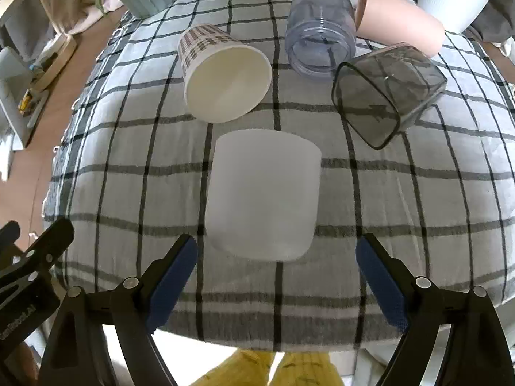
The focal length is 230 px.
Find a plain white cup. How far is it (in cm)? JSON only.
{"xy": [264, 186], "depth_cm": 10.7}
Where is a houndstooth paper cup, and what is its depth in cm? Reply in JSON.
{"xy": [227, 75], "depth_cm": 15.3}
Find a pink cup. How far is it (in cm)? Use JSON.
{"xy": [387, 19], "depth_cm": 17.7}
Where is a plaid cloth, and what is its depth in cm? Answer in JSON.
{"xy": [456, 197], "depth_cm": 15.6}
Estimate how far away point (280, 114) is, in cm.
19.3
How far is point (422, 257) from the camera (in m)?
0.143
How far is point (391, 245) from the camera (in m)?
0.149
